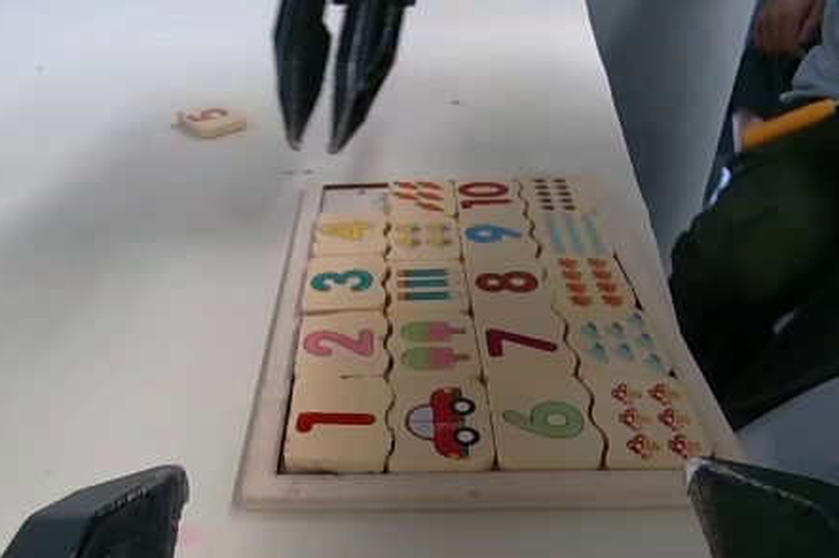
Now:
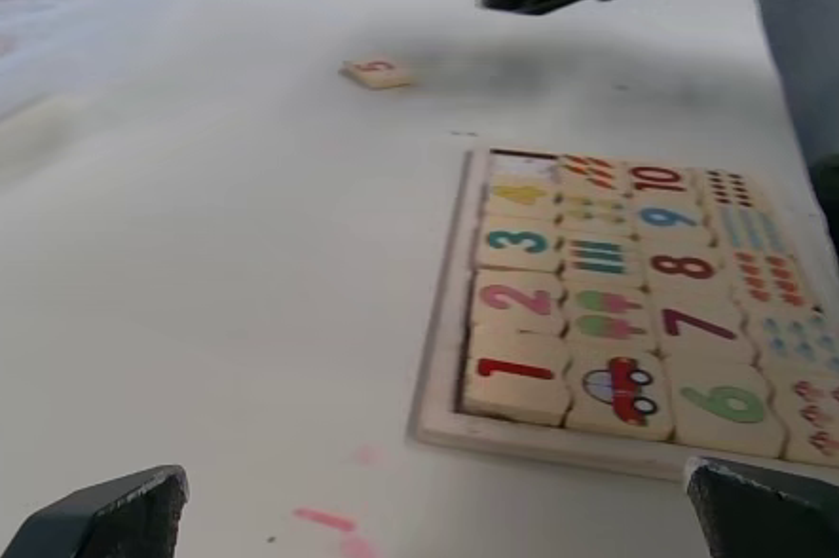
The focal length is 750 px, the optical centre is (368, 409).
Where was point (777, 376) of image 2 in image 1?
[596, 383]
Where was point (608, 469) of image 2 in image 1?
[433, 508]
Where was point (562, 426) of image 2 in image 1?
[385, 471]
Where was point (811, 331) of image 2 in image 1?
[630, 330]
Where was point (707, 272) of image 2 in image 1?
[530, 284]
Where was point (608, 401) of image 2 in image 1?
[430, 437]
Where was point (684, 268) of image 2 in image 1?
[508, 284]
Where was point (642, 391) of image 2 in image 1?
[464, 421]
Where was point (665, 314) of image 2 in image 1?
[488, 335]
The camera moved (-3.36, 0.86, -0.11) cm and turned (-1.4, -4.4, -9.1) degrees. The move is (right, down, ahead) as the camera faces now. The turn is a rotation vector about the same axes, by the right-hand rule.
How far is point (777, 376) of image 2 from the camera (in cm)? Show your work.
Same point in image 1: (596, 383)
Lens distortion: small
With the camera's turn undone = (596, 383) rotated by (1.4, 4.4, 9.1) degrees = (663, 406)
Parallax in x = 663 - 777 = -114 px
Pixels from centre = 663 - 368 = 295 px
Depth = (focal length × move right - pixels from centre × move ahead) / parallax = (750 × (-3.36) - 295 × (-0.11)) / (-114) = (-2520 - (-32.45)) / (-114) = -2487.55 / (-114) = 21.8 cm
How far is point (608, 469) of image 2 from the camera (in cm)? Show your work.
Same point in image 1: (433, 508)
Lens distortion: small
With the camera's turn undone = (433, 508) rotated by (1.4, 4.4, 9.1) degrees = (476, 504)
Parallax in x = 476 - 608 = -132 px
Pixels from centre = 476 - 368 = 108 px
Depth = (focal length × move right - pixels from centre × move ahead) / parallax = (750 × (-3.36) - 108 × (-0.11)) / (-132) = (-2520 - (-11.88)) / (-132) = -2508.12 / (-132) = 19.0 cm
